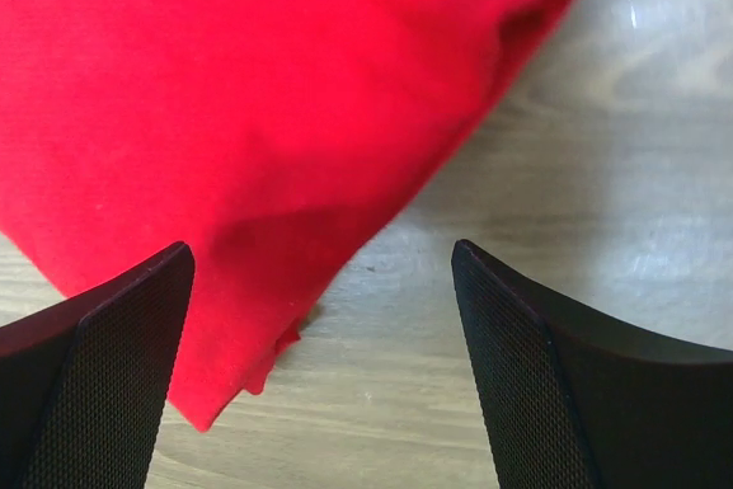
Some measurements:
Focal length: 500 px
[INFO] the red cloth located at (228, 66) offset left or right (inches; positive means right): -1.1
[INFO] tool tip to the red cloth located at (228, 66) along axis (inches): 2.0
